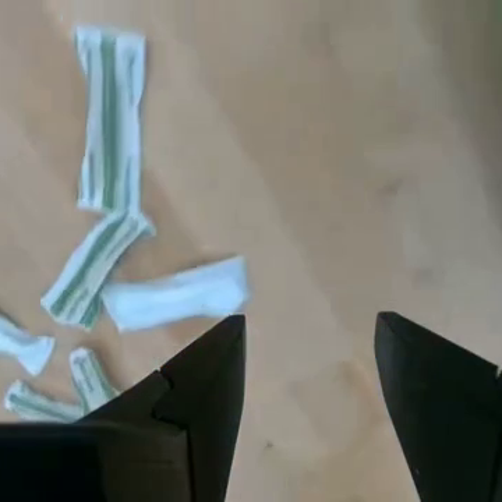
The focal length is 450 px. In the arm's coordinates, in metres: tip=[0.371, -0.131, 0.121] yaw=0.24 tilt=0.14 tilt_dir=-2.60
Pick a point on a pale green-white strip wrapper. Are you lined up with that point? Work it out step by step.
Pale green-white strip wrapper: pixel (110, 48)
Spot straight below the gripper: (320, 197)
Gap right in the image ≈ -0.095 m
Gap up in the image ≈ 0.065 m
Image right, in the arm's axes = (cos(yaw), sin(yaw)) = (cos(0.24), sin(0.24)) = (0.971, 0.238)
Image up, in the arm's axes = (-sin(yaw), cos(yaw)) = (-0.238, 0.971)
Move = gap right × image right + gap up × image up = -0.095 × (0.971, 0.238) + 0.065 × (-0.238, 0.971) = (-0.108, 0.041) m
New position = tip + move = (0.371, -0.131) + (-0.108, 0.041) = (0.263, -0.090) m
Distance to move = √((-0.108)² + 0.041²) = 0.116 m
Lined up (within 0.02 m)? 0.116 ≥ 0.02, so no
